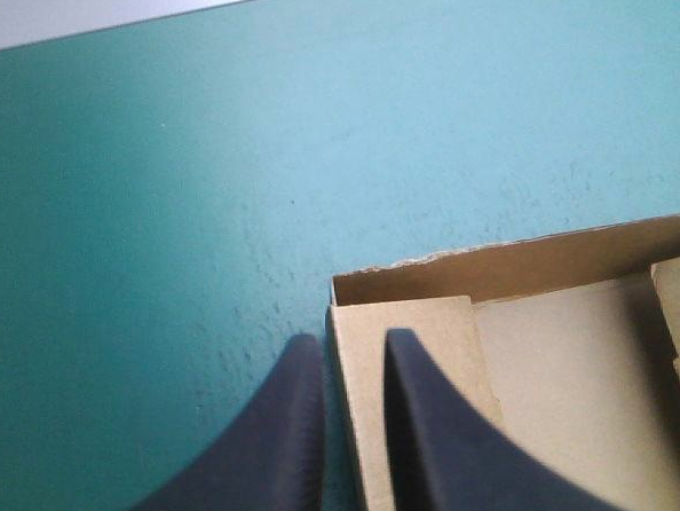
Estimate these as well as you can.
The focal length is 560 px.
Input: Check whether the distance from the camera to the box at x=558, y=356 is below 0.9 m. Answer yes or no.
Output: yes
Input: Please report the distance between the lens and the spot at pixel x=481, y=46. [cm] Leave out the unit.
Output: 46.6
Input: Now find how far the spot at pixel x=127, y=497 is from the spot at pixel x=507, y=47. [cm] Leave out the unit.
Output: 43.5
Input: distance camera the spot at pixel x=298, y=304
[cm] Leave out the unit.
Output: 40.1
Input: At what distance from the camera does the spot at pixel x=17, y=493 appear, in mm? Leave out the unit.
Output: 362
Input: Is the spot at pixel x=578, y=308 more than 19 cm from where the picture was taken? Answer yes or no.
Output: yes
